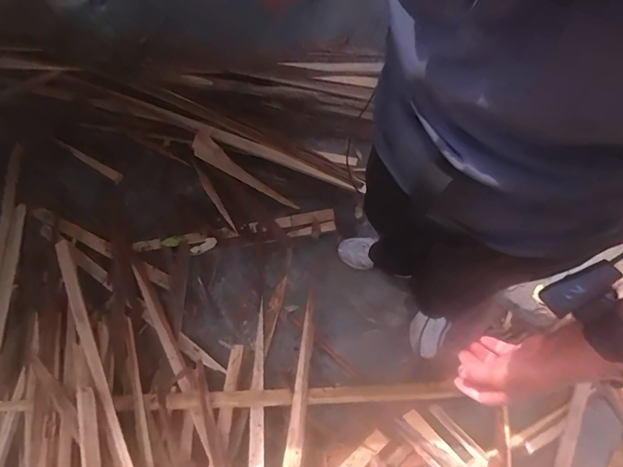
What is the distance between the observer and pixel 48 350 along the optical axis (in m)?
0.910

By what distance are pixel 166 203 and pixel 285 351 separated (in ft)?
1.905

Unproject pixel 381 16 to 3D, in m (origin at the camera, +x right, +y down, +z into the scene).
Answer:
(0.233, -0.721, 1.283)

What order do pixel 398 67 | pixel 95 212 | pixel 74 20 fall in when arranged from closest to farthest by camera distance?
pixel 398 67 < pixel 74 20 < pixel 95 212

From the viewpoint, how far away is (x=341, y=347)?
1080 mm

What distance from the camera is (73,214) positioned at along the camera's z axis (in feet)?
3.690

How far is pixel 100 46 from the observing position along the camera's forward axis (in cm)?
103.3

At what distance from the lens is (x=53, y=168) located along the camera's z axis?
108.2cm

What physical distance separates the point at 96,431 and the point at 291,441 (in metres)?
0.443

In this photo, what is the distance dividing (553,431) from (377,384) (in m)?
0.427

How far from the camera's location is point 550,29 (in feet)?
0.723

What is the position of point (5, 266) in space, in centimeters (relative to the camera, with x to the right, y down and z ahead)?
(-87.1, 9.5, 103.2)

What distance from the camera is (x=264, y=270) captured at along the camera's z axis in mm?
1114

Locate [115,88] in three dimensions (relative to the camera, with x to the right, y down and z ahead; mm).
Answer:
(-596, -439, 1127)

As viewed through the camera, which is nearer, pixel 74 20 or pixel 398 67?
pixel 398 67

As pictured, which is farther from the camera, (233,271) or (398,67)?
(233,271)

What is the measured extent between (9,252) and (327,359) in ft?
3.127

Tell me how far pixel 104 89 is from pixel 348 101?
0.734 m

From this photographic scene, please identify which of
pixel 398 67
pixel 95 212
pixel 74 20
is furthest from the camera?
pixel 95 212

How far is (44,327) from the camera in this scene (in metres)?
0.940

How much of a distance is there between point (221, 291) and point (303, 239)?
0.287 meters

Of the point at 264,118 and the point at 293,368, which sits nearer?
the point at 293,368

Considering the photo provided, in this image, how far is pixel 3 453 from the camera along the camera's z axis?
81.6cm
